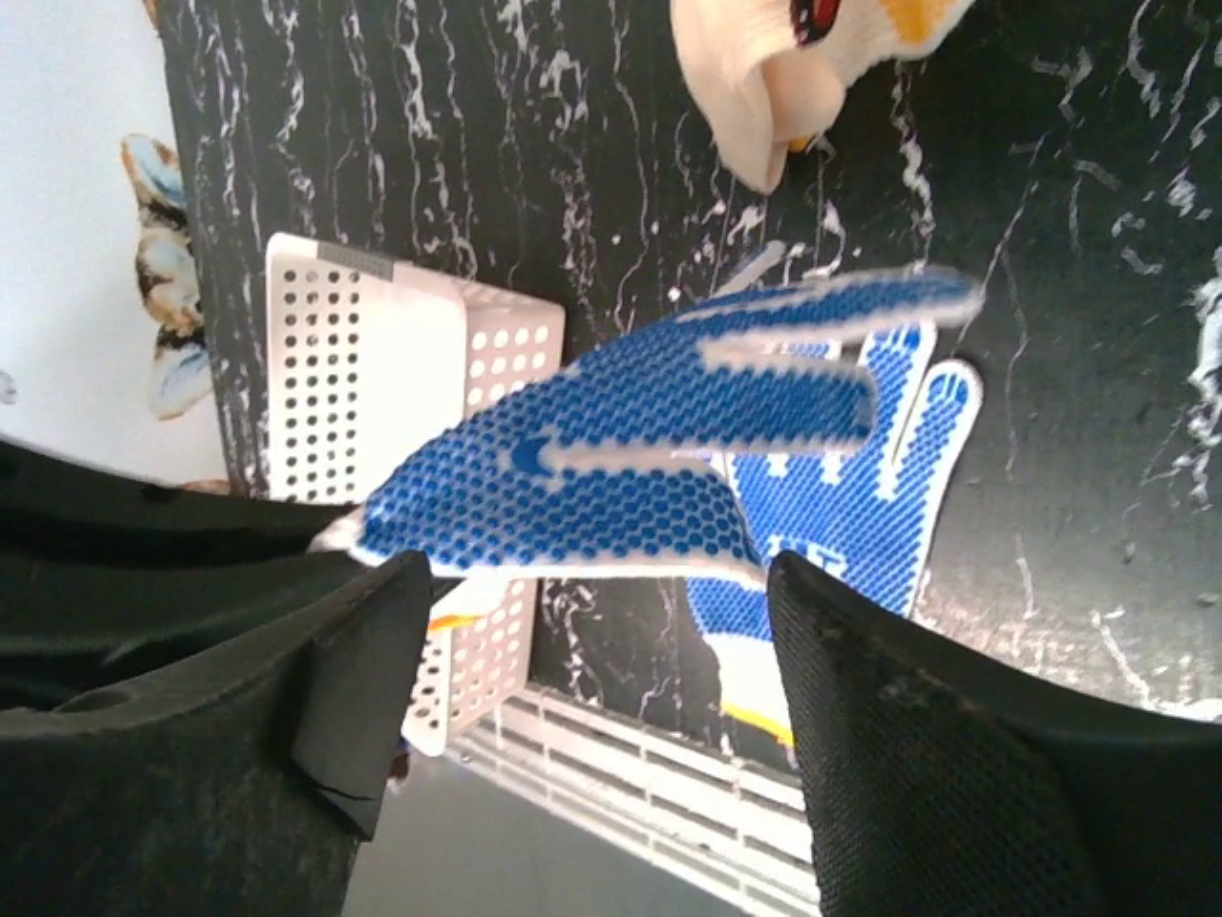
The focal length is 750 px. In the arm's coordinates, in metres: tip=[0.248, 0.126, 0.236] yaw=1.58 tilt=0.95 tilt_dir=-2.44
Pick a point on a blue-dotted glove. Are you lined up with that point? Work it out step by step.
Blue-dotted glove: pixel (575, 478)
Spot straight below the gripper: (668, 541)
Gap right in the picture ≈ -0.024 m
Gap up in the picture ≈ 0.011 m
Picture right, in the arm's axes = (cos(yaw), sin(yaw)) = (cos(1.58), sin(1.58)) = (-0.009, 1.000)
Picture up, in the arm's axes = (-sin(yaw), cos(yaw)) = (-1.000, -0.009)
Move = gap right × picture right + gap up × picture up = -0.024 × (-0.009, 1.000) + 0.011 × (-1.000, -0.009) = (-0.011, -0.024) m
Goal = tip + move = (0.248, 0.126) + (-0.011, -0.024) = (0.237, 0.102) m
Distance to move = √((-0.011)² + (-0.024)²) = 0.026 m
Lined up (within 0.02 m)? 0.026 ≥ 0.02, so no
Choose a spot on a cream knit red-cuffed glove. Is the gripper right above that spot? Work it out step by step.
Cream knit red-cuffed glove: pixel (770, 65)
Spot straight below the gripper: (668, 541)
Gap right in the picture ≈ -0.052 m (measured in the arm's xy plane; from this camera angle, the point appears right of the landing spot)
Gap up in the picture ≈ 0.137 m
Picture right, in the arm's axes = (cos(yaw), sin(yaw)) = (cos(1.58), sin(1.58)) = (-0.009, 1.000)
Picture up, in the arm's axes = (-sin(yaw), cos(yaw)) = (-1.000, -0.009)
Move = gap right × picture right + gap up × picture up = -0.052 × (-0.009, 1.000) + 0.137 × (-1.000, -0.009) = (-0.137, -0.053) m
Goal = tip + move = (0.248, 0.126) + (-0.137, -0.053) = (0.111, 0.073) m
Distance to move = √((-0.137)² + (-0.053)²) = 0.147 m
Lined up (within 0.02 m)? 0.147 ≥ 0.02, so no
